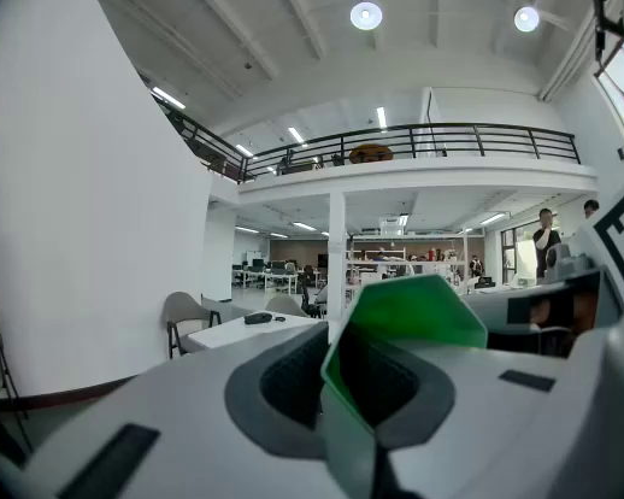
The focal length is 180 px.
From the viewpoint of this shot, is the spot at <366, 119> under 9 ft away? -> no
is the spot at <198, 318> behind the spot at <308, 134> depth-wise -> no
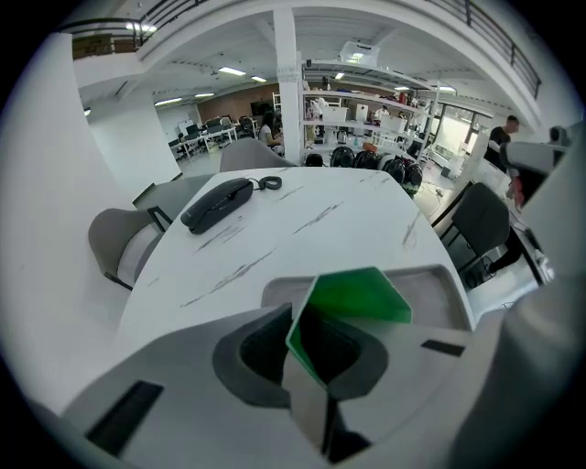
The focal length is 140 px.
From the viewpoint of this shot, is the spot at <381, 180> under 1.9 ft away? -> yes
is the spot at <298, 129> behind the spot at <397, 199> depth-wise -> yes
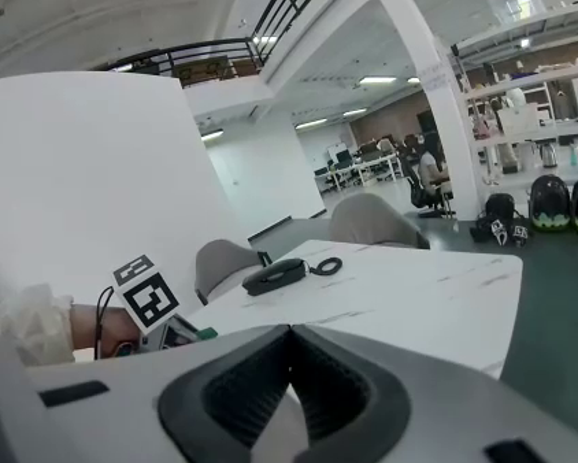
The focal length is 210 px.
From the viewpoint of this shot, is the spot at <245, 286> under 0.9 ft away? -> no
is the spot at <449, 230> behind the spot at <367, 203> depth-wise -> yes
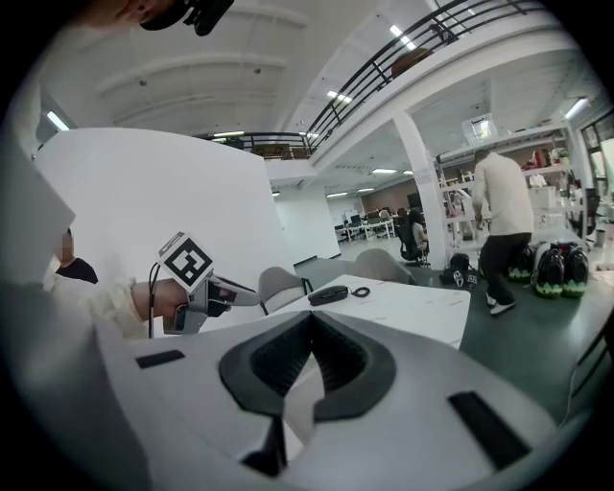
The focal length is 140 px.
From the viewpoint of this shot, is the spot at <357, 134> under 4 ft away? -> no
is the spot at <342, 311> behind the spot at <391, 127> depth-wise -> no
